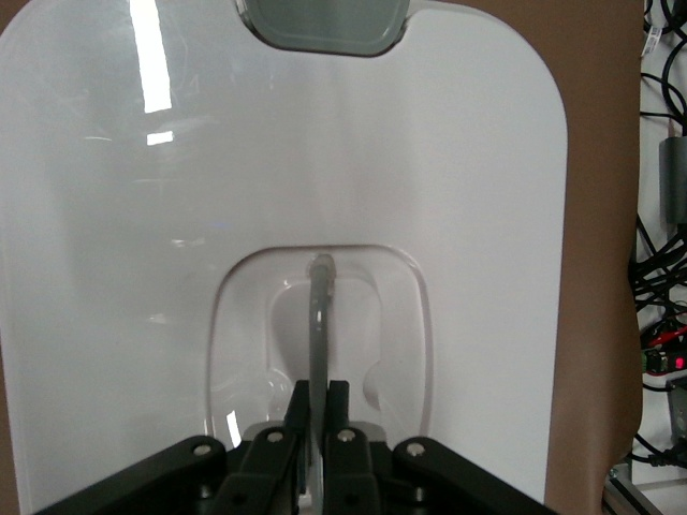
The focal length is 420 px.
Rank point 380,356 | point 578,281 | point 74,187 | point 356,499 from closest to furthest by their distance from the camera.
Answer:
point 356,499 → point 74,187 → point 380,356 → point 578,281

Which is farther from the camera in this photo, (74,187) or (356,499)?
(74,187)

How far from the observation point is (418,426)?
20.0 centimetres

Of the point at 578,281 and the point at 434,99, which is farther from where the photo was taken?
the point at 578,281

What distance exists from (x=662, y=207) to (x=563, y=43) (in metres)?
0.218

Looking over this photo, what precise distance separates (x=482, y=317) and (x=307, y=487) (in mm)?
108

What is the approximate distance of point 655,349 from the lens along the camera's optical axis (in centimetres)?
49.1

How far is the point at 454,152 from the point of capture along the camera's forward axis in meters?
0.185

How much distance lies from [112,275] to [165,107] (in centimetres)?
7.2

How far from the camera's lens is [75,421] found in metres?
0.175

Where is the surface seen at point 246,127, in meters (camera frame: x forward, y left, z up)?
(0.176, 0.043, 0.057)

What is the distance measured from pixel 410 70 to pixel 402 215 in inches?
2.44

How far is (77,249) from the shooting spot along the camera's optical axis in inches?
6.54

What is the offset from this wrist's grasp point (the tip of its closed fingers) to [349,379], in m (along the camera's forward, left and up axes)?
(0.030, -0.011, 0.007)

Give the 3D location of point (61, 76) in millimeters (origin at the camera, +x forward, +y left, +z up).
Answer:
(155, 107, 70)

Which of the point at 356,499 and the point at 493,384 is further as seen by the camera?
the point at 493,384

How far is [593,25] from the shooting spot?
0.420m

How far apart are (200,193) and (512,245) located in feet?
0.468

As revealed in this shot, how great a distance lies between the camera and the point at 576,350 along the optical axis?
1.605ft

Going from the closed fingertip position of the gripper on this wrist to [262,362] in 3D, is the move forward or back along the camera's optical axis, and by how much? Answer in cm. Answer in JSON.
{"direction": "forward", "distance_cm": 2.3}

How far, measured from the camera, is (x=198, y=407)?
185mm

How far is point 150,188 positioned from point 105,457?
0.119 metres

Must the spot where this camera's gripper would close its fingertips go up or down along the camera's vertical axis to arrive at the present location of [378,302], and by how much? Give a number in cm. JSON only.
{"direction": "up", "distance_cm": 4.4}

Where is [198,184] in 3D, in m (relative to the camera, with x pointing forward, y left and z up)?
(0.176, 0.063, 0.033)

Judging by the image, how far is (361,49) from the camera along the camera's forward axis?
0.175m

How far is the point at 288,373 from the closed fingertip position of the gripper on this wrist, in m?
0.030

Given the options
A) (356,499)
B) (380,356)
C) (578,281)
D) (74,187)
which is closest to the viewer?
(356,499)
